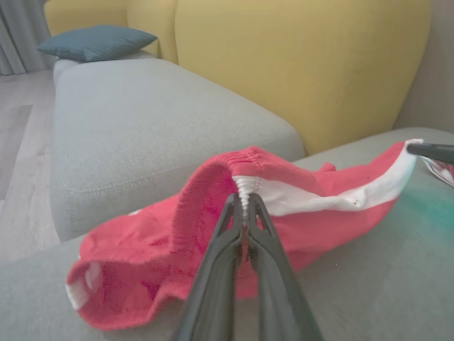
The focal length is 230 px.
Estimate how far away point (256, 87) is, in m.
0.77
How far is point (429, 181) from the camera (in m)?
0.33
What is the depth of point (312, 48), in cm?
54.6
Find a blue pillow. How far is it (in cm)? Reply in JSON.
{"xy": [103, 41], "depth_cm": 118.2}
